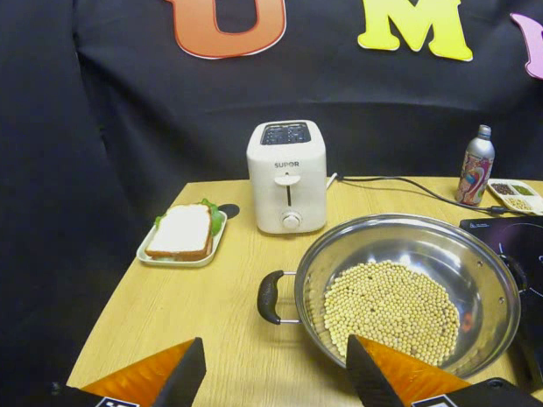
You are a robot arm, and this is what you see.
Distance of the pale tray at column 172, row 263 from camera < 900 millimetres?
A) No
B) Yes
B)
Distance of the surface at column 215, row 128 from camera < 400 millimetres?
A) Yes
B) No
B)
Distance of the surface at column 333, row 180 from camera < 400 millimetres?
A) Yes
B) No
B)
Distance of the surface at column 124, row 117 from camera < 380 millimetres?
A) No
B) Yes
A)
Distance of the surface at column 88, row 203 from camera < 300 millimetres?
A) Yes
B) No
B)
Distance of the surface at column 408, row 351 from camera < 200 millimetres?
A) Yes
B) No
B)
